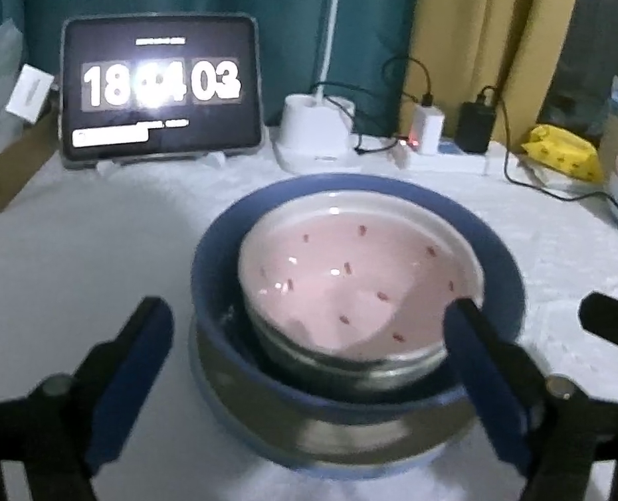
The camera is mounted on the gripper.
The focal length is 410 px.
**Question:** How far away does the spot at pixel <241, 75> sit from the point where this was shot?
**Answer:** 464 mm

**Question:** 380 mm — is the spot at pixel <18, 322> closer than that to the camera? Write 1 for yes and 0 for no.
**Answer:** 1

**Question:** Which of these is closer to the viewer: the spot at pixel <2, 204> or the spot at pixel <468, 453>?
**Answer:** the spot at pixel <468, 453>

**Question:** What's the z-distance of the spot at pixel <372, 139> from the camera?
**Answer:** 572 mm

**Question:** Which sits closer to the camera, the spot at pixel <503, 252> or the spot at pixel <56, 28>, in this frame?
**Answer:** the spot at pixel <503, 252>

